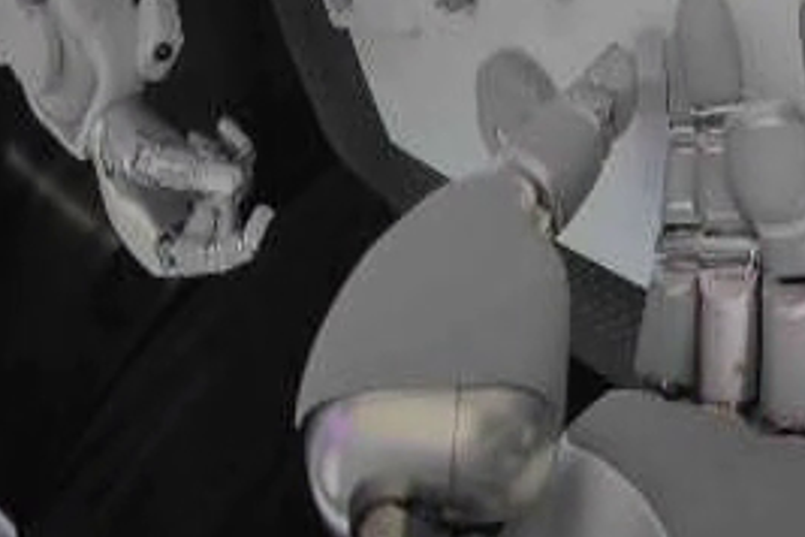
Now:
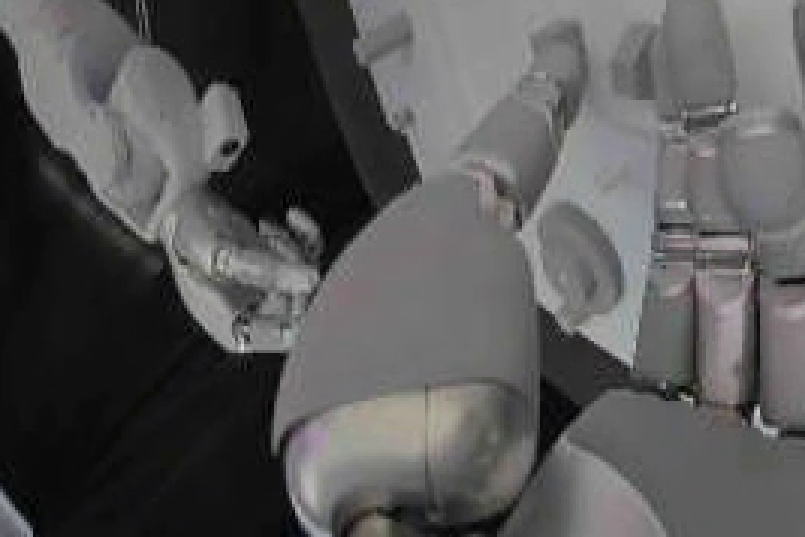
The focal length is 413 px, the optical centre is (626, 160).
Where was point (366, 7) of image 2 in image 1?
out of view
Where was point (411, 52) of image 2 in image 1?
out of view
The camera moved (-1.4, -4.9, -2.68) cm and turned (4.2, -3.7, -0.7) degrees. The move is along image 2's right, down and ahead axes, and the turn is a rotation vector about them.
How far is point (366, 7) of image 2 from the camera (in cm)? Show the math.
In image 1: out of view, so can't triangulate
Depth ≈ 27.9 cm
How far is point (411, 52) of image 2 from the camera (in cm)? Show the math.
In image 1: out of view, so can't triangulate
Depth ≈ 25.2 cm
